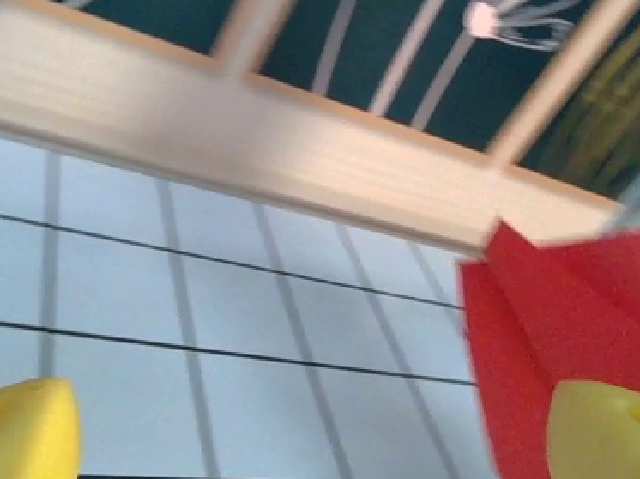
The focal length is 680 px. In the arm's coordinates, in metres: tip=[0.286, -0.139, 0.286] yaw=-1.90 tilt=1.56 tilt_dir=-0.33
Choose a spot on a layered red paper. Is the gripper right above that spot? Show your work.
Layered red paper: at (601, 309)
Spot straight below the gripper: below the image
Offset right in the image ~ 0.144 m
Offset up in the image ~ 0.139 m
Image right, in the arm's axes = (cos(yaw), sin(yaw)) = (cos(-1.90), sin(-1.90)) = (-0.323, -0.946)
Image up, in the arm's axes = (-sin(yaw), cos(yaw)) = (0.946, -0.323)
Move = offset right * image right + offset up * image up = 0.144 * (-0.323, -0.946) + 0.139 * (0.946, -0.323) = (0.085, -0.181) m
New position = tip + move = (0.286, -0.139) + (0.085, -0.181) = (0.371, -0.320) m
Distance to move = sqrt(0.085**2 + (-0.181)**2) = 0.200 m
Lined up (within 0.02 m)? 0.200 >= 0.02, so no
